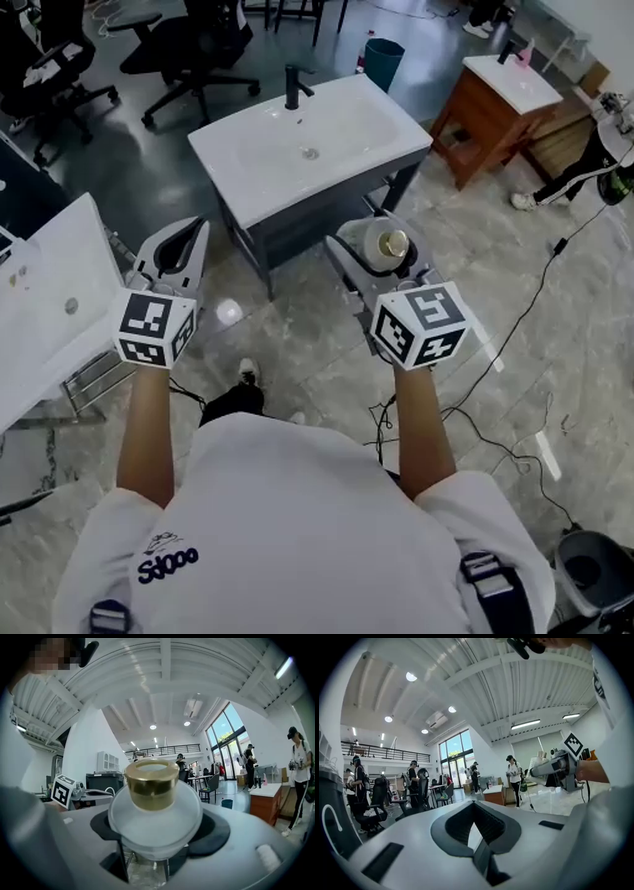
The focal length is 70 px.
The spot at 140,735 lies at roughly 6.18 meters from the camera.
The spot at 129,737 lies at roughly 6.15 meters from the camera.
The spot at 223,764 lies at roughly 4.03 meters from the camera.
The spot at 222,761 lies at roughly 4.04 meters from the camera.
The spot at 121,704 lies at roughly 3.78 meters from the camera.
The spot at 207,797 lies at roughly 1.89 meters from the camera.
